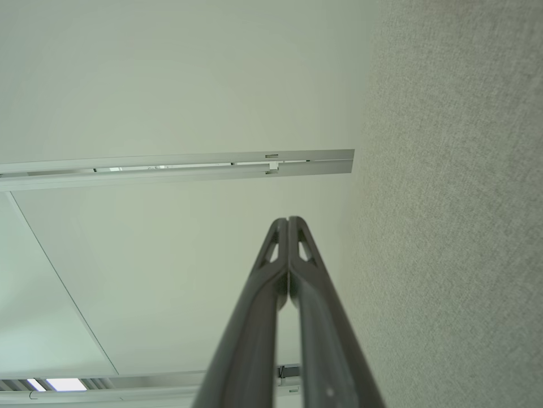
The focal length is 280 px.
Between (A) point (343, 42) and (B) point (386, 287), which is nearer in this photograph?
(B) point (386, 287)

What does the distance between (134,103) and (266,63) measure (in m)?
0.340

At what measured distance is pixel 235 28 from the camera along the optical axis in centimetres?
61.1

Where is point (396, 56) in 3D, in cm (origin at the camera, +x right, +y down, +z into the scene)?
(11.9, -14.0, 25.8)

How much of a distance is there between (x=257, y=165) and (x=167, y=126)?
0.253 m

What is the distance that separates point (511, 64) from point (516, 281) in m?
0.112

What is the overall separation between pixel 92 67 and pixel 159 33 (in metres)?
0.182

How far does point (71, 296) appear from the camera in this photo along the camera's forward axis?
994 mm

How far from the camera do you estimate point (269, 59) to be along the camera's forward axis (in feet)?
2.119

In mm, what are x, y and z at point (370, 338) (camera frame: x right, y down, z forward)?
(122, 166, 340)

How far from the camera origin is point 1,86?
662mm

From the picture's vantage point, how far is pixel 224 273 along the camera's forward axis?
3.175ft

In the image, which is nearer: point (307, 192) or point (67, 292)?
point (307, 192)

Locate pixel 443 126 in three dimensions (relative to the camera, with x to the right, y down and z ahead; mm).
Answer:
(120, -55, 190)

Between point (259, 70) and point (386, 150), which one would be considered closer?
point (386, 150)

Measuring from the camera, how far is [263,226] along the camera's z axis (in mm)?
870

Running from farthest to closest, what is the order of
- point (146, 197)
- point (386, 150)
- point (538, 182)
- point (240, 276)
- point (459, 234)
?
point (240, 276) > point (146, 197) > point (386, 150) > point (459, 234) > point (538, 182)

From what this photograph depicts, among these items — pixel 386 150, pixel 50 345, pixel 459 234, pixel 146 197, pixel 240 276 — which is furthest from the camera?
pixel 50 345

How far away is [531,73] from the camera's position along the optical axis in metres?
0.123

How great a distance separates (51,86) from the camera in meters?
0.668

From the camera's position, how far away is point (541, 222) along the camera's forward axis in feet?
0.403

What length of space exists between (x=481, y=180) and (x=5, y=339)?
1637mm

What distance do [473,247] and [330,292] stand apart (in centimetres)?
14.5
